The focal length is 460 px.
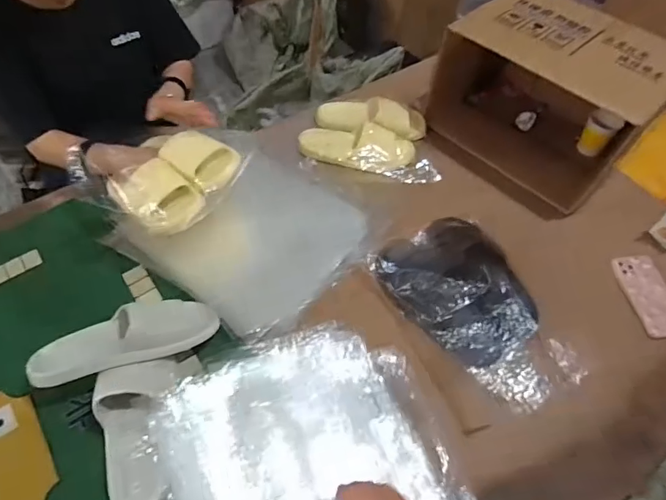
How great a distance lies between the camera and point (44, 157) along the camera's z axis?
844 millimetres

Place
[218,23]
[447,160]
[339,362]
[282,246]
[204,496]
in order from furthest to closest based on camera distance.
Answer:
[218,23], [447,160], [282,246], [339,362], [204,496]

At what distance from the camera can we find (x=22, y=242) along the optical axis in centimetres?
81.9

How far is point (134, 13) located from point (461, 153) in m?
0.743

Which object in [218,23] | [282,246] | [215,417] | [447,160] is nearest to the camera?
[215,417]

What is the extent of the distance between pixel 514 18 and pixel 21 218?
3.225ft

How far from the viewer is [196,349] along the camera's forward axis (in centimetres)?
73.7

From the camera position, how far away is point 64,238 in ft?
2.808

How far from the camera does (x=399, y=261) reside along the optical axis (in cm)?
80.6

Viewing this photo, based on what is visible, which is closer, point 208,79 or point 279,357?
point 279,357

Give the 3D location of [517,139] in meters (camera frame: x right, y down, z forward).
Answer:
(0.420, -0.252, 1.055)

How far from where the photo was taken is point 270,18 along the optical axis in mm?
1824

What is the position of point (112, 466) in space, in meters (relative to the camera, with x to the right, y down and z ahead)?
(-0.302, 0.297, 0.620)

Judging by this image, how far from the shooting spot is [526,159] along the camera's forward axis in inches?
41.82

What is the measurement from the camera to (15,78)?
2.887 ft

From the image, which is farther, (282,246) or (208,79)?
(208,79)

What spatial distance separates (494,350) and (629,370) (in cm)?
30.4

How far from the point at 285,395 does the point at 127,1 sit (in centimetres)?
83.5

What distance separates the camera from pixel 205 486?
1.916ft

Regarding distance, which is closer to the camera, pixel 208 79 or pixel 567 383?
pixel 567 383

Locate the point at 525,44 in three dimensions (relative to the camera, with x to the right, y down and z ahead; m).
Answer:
(0.347, -0.370, 0.838)

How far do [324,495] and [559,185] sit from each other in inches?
31.57

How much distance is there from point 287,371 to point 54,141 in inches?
23.68
